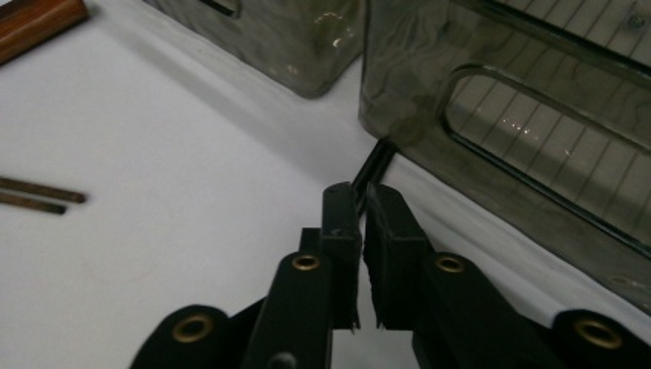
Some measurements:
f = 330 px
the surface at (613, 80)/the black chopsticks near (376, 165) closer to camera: the surface at (613, 80)
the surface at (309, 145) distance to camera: 0.15m
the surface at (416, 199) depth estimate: 0.13m
